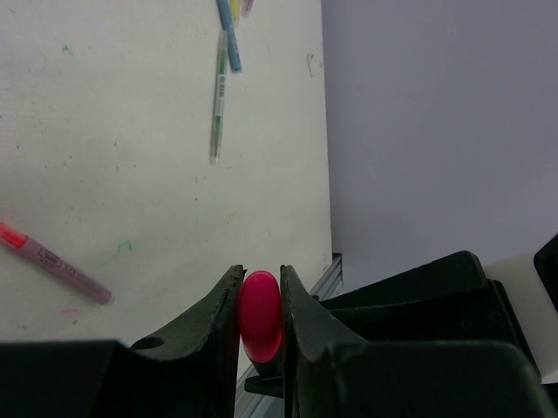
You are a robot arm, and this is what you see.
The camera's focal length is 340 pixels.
Which has the larger distance to the camera, the spot at [96, 252] or the spot at [502, 147]?
a: the spot at [502, 147] b: the spot at [96, 252]
a: the spot at [502, 147]
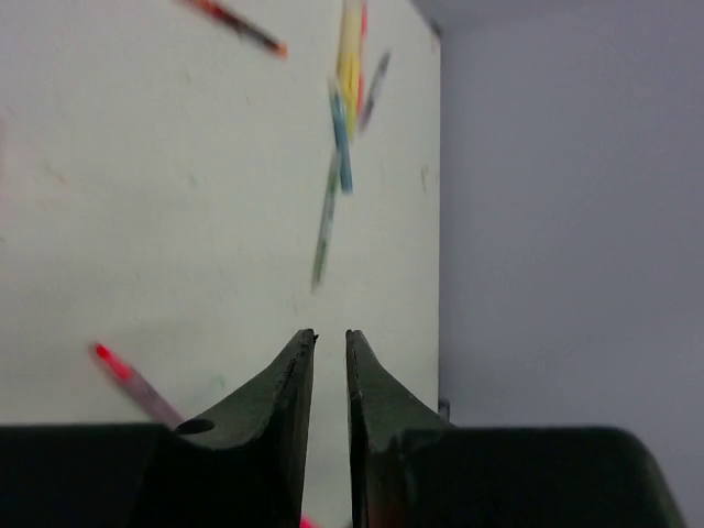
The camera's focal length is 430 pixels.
Which has the larger distance to the camera, the spot at [263, 294] or the spot at [659, 446]?
a: the spot at [263, 294] b: the spot at [659, 446]
b: the spot at [659, 446]
